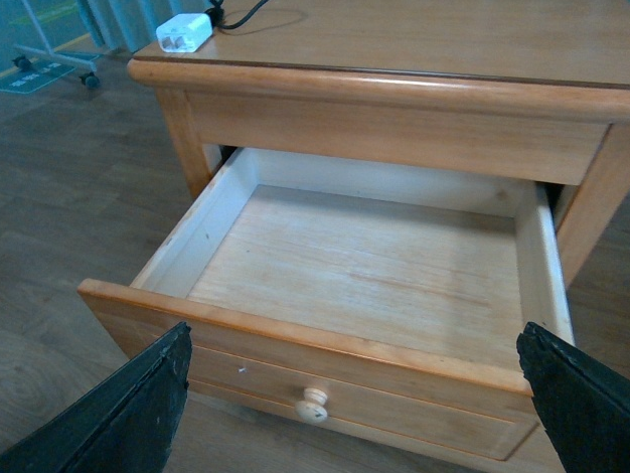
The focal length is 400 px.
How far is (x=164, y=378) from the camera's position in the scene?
0.278 ft

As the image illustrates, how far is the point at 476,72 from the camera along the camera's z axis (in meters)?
0.315

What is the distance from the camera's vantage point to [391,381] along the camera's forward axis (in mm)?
259

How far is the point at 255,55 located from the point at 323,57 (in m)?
0.064

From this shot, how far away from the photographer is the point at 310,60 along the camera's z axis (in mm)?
351

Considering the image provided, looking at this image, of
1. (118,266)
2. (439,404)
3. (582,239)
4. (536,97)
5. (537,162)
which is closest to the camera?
(439,404)

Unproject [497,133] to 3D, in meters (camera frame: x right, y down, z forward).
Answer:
(0.153, -0.087, 0.335)

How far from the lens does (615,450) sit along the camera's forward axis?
0.070 metres

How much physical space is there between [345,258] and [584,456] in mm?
376

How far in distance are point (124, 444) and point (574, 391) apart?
87 millimetres

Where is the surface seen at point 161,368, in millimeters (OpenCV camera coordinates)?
(-32, 28, 83)

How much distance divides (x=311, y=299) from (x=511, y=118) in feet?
0.808

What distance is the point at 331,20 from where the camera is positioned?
0.433 metres

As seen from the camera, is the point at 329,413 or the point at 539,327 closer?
the point at 539,327

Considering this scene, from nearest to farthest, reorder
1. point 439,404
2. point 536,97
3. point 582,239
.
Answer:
1. point 439,404
2. point 536,97
3. point 582,239

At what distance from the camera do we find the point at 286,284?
431 millimetres

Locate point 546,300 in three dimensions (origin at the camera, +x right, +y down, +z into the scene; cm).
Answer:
(18.9, 5.2, 32.3)

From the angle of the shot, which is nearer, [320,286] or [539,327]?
[539,327]

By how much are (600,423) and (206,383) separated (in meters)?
0.336

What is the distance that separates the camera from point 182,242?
0.399 metres

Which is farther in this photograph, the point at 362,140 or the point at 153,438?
the point at 362,140

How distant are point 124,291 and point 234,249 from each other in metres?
0.184

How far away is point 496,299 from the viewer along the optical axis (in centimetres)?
39.6
